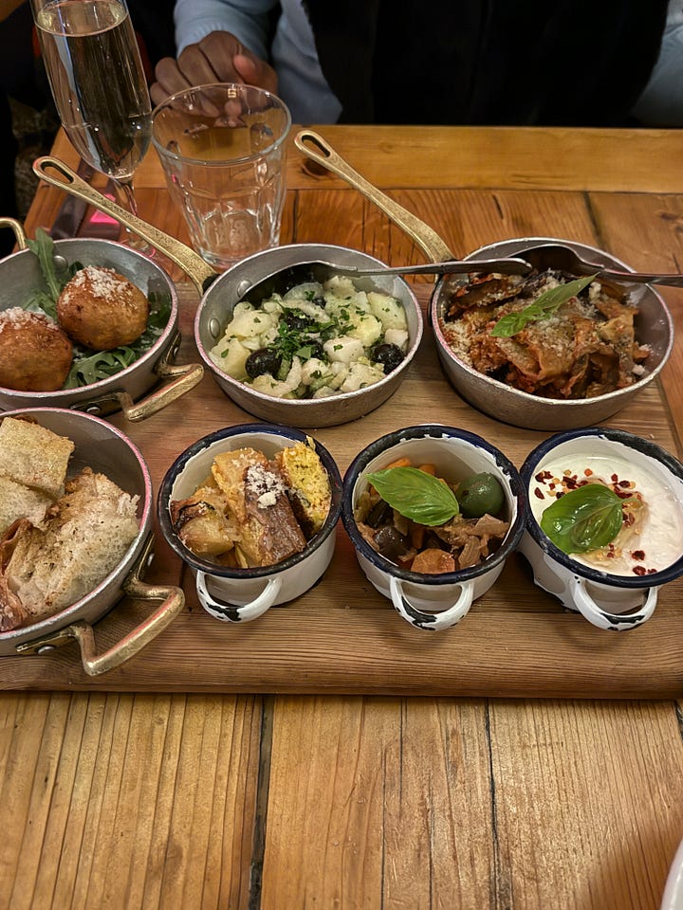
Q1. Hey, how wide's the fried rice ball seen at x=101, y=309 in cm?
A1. 4.8 cm

